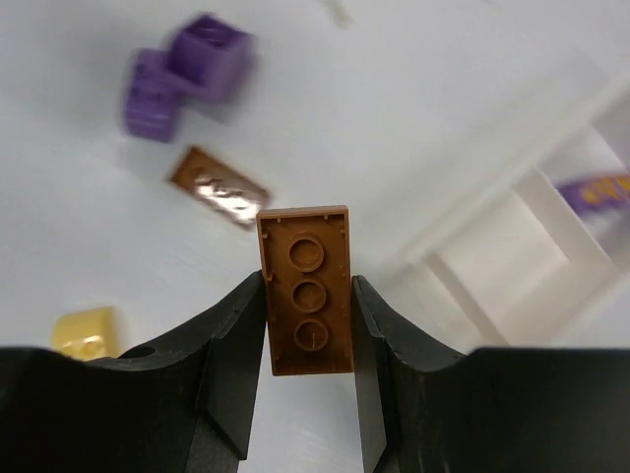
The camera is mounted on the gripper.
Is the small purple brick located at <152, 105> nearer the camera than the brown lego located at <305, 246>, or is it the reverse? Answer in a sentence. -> Of the small purple brick located at <152, 105> and the brown lego located at <305, 246>, the shallower in depth is the brown lego.
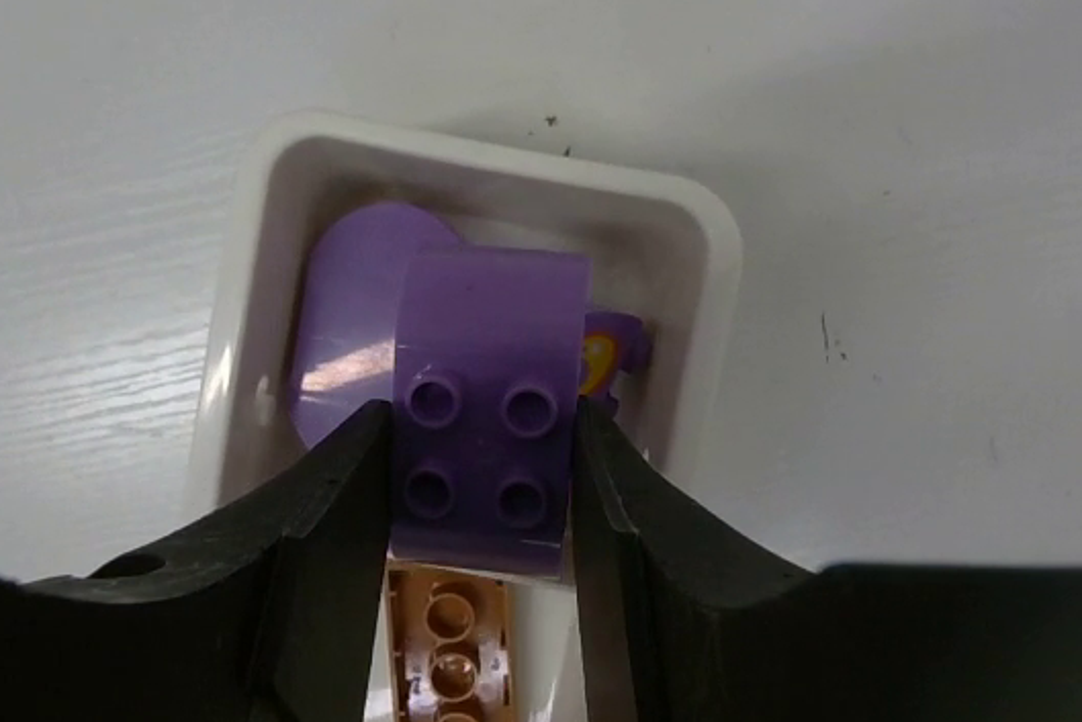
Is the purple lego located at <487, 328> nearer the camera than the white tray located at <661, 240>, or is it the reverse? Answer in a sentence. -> Of the purple lego located at <487, 328> and the white tray located at <661, 240>, the shallower in depth is the purple lego.
